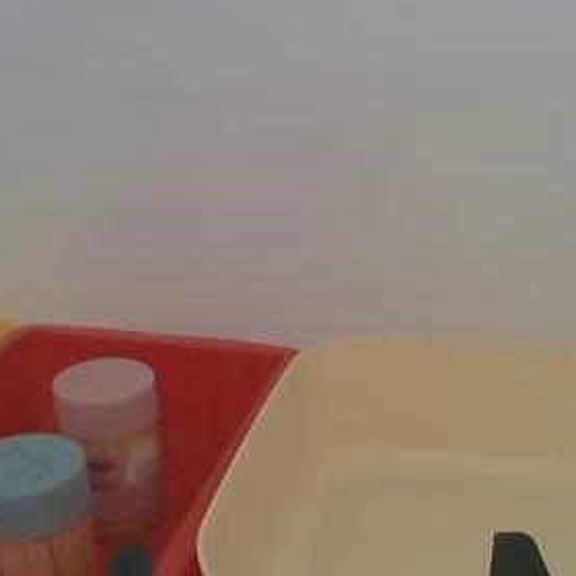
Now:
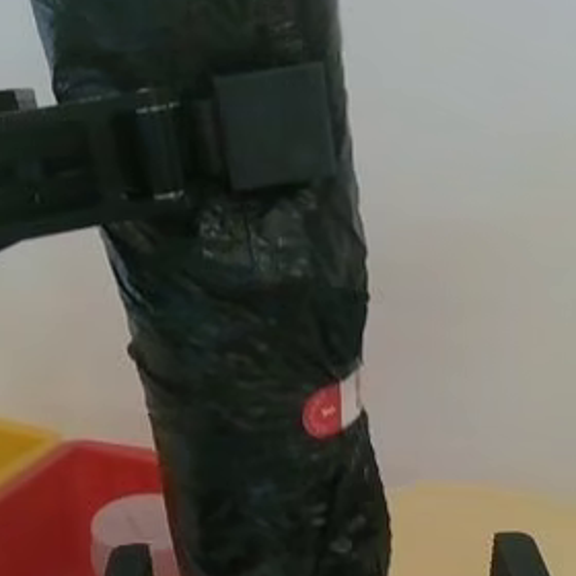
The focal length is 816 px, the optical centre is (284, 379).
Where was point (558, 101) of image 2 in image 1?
out of view
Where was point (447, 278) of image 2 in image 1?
[369, 140]
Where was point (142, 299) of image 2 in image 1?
moved
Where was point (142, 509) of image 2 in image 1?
[98, 368]
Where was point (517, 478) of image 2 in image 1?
[447, 327]
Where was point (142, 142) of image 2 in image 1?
moved
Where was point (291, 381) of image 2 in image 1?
moved
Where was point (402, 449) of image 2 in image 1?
[339, 310]
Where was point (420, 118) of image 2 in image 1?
out of view
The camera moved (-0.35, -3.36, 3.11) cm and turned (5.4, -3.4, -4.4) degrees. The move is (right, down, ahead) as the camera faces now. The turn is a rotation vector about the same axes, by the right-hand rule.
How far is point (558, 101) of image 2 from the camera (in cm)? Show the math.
Same point in image 1: out of view, so can't triangulate
Depth ~ 41.9 cm
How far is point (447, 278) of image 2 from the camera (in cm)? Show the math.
Same point in image 1: (369, 140)
Lens distortion: small
Corrected for the turn = (369, 140) rotated by (-5.4, 3.4, 4.4) degrees = (431, 229)
Disparity in y = 229 - 278 = -49 px
Pixels from centre = 229 - 379 = -150 px
Depth = (focal length * move down - pixels from centre * move ahead) / disparity = (816 * (-3.36) - (-150) * 3.11) / (-49) = (-2741.76 - (-466.5)) / (-49) = -2275.26 / (-49) = 46.4 cm
